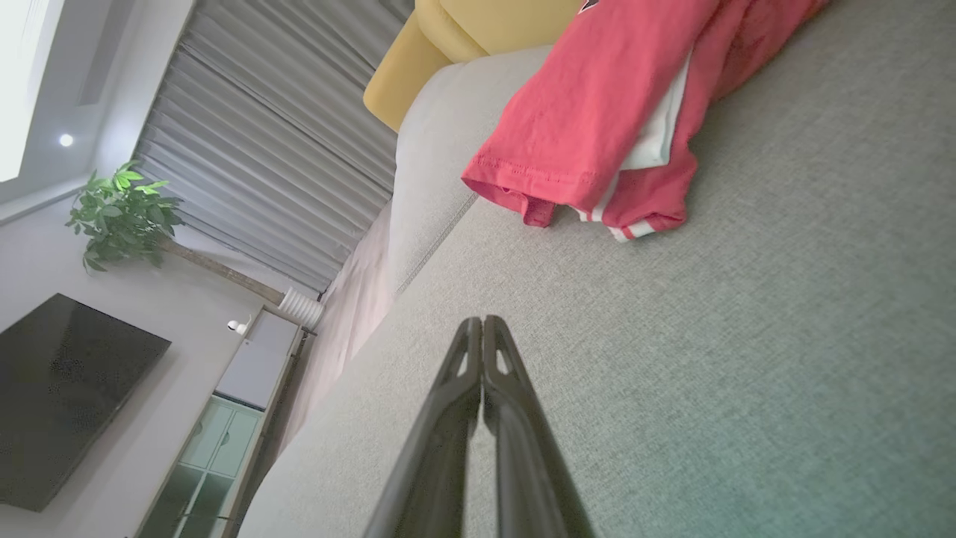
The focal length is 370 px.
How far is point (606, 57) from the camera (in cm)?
19.4
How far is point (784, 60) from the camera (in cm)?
17.0
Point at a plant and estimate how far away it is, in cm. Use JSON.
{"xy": [123, 216], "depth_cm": 267.5}
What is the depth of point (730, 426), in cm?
12.3
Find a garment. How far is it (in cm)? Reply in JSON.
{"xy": [597, 127], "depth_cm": 18.1}
